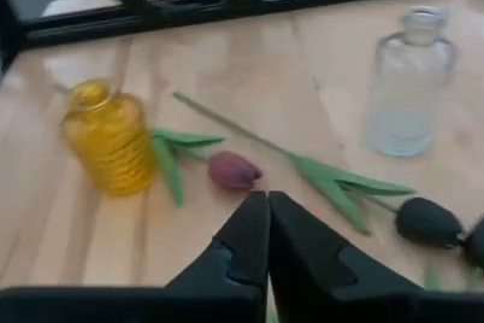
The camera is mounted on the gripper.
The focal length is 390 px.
Question: Tell me the distance between the camera and the red tulip at (235, 172). (Unit: millimetres) Roughly is fine.
Answer: 333

Question: The stem at (178, 94) sits on which side of the fingers, left or right?
Answer: left

Question: Depth estimate for the broad leaf at (165, 158), please. (Unit: millimetres) Roughly is fine.
Answer: 375

Question: Does the broad leaf at (165, 158) sit on the left-hand side of the gripper in this picture? True or false?
Answer: true

Question: Looking down the gripper's axis, how far ahead of the tips is the stem at (178, 94), in millimetres? Roughly is fine.
Answer: 359

Question: How far to the left or right of where the gripper is pointing is the red tulip at (235, 172), in millimetres? Roughly is fine.
Answer: left 9

